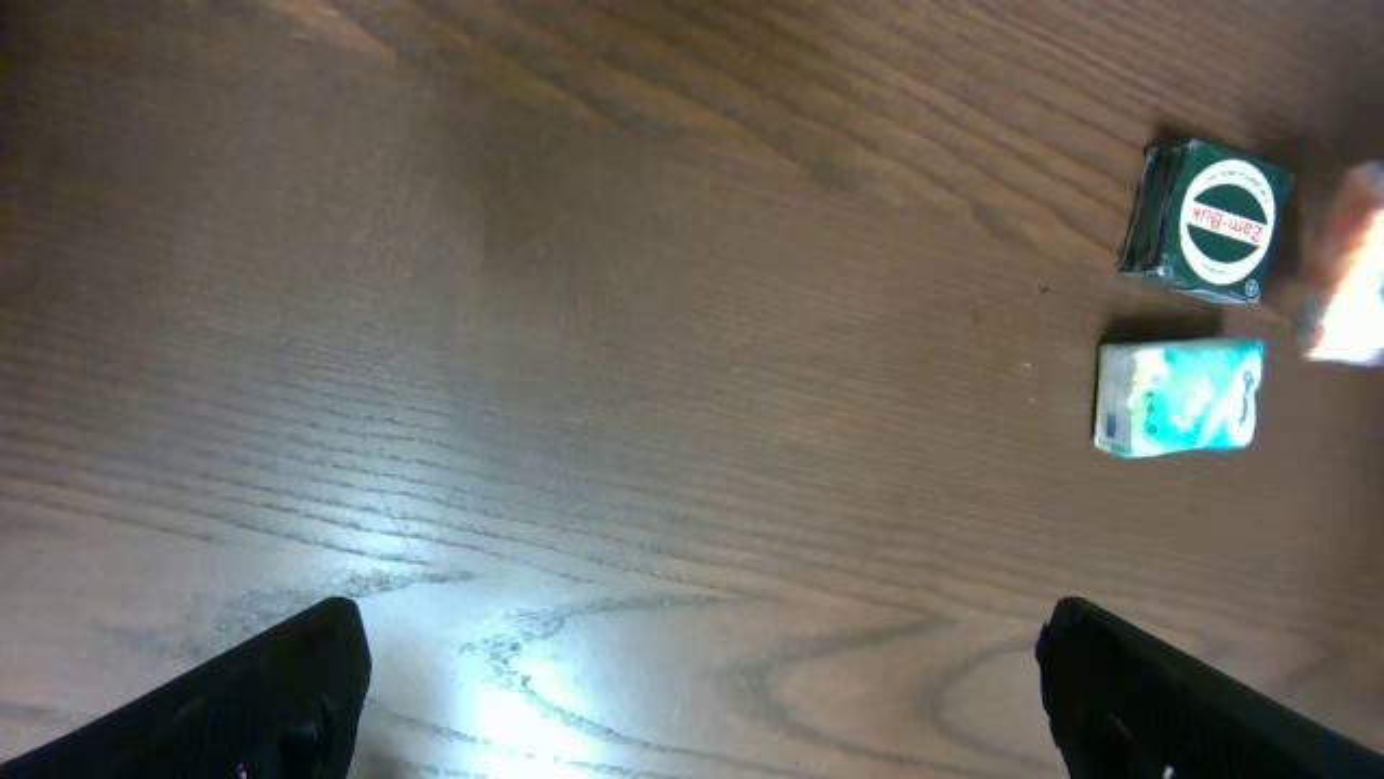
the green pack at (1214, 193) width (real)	66 millimetres
